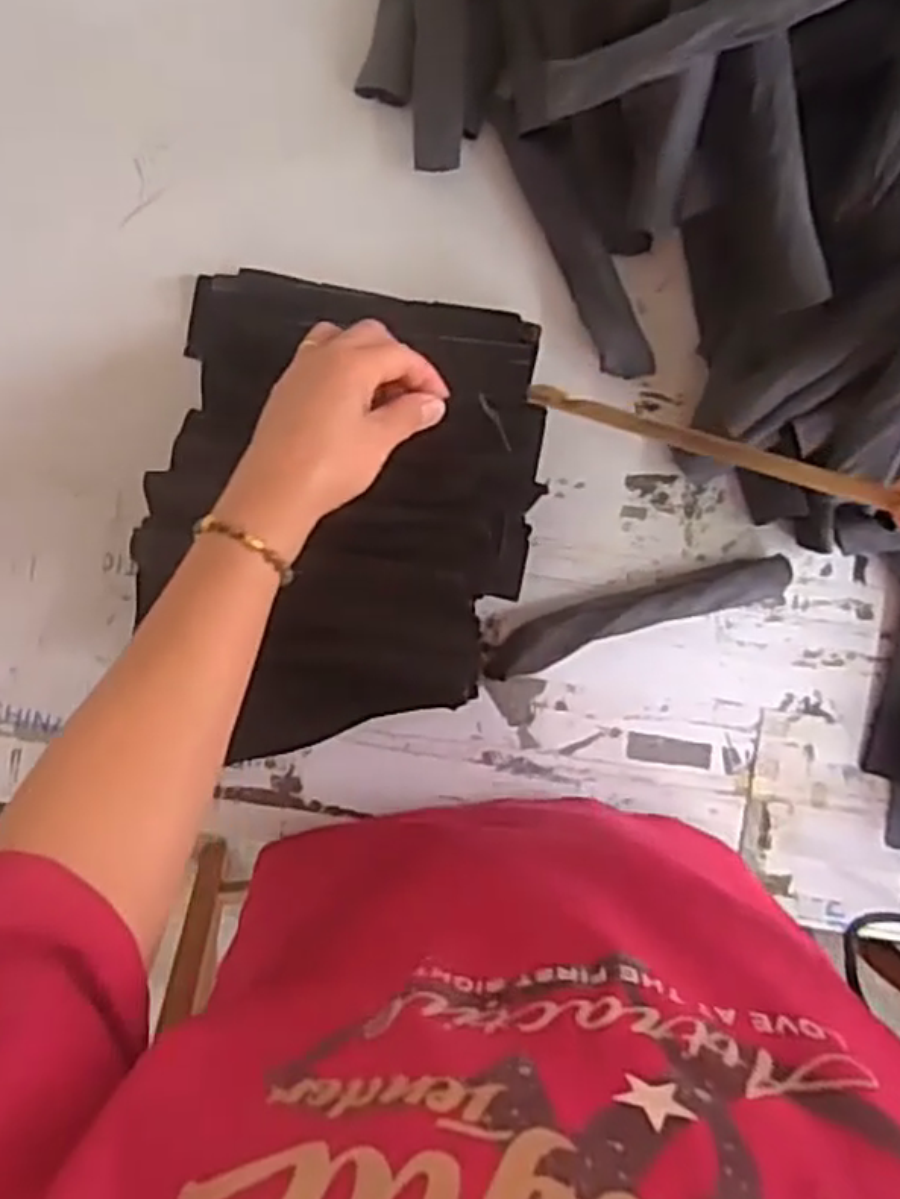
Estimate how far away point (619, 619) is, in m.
0.57
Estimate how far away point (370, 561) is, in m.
0.55
